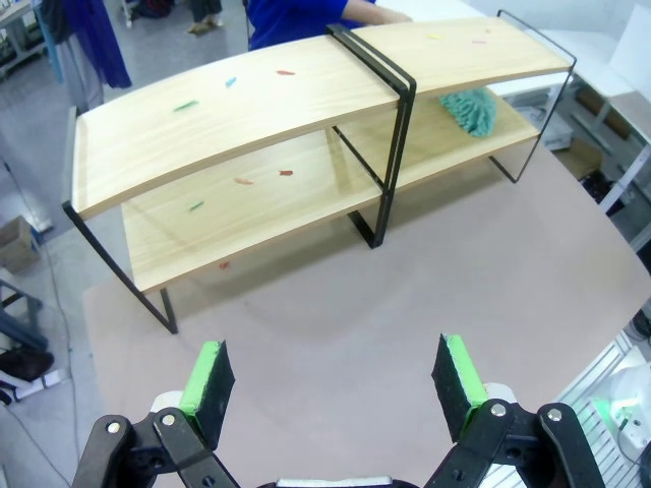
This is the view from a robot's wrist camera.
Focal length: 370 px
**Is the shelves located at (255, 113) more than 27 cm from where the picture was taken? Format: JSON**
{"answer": true}

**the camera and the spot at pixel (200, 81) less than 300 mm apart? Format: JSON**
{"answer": false}

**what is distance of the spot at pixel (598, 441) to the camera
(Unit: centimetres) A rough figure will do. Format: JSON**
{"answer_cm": 61}

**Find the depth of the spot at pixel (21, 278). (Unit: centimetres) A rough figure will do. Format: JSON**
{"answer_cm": 156}

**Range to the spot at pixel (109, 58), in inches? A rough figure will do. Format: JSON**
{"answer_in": 72}

